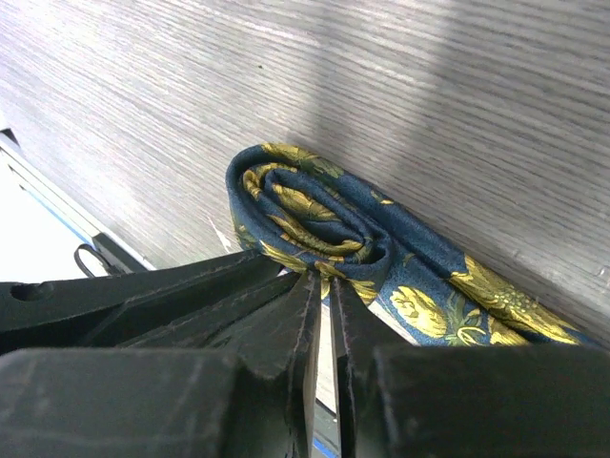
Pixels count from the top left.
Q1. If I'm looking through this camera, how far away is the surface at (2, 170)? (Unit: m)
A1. I'd estimate 0.514 m.

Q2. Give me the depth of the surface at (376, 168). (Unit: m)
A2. Depth: 0.132 m.

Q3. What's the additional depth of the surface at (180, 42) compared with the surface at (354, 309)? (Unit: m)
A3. The surface at (180, 42) sits 0.063 m further back.

